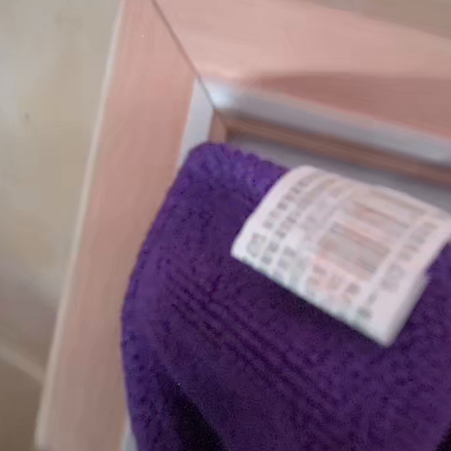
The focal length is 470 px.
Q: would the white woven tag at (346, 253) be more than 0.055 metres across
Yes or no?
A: no
